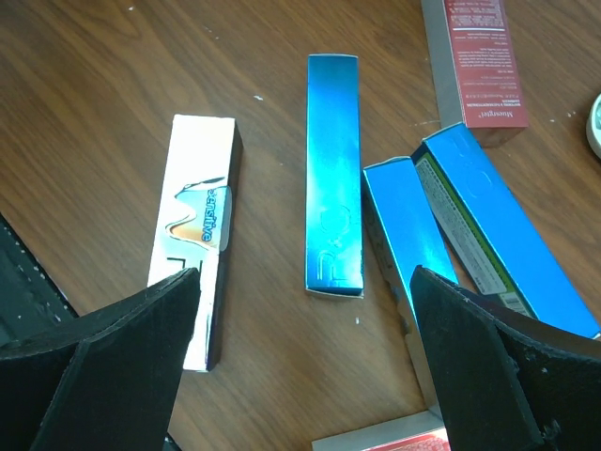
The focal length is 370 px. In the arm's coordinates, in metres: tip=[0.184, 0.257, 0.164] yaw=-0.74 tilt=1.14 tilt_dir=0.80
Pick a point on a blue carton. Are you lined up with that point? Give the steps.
Blue carton: pixel (510, 263)
Where the gripper would land if it went straight down: (292, 302)
Offset right in the picture ~ 0.158 m
Offset up in the picture ~ 0.025 m
Picture right, in the arm's axes = (cos(yaw), sin(yaw)) = (cos(-0.74), sin(-0.74)) = (0.738, -0.674)
Picture up, in the arm's axes = (-sin(yaw), cos(yaw)) = (0.674, 0.738)
Move = offset right * picture right + offset up * picture up = 0.158 * (0.738, -0.674) + 0.025 * (0.674, 0.738) = (0.133, -0.088) m
Goal = tip + move = (0.184, 0.257) + (0.133, -0.088) = (0.317, 0.169) m
Length of the move = sqrt(0.133**2 + (-0.088)**2) = 0.159 m
Lined up (within 0.02 m)? 0.159 >= 0.02, so no
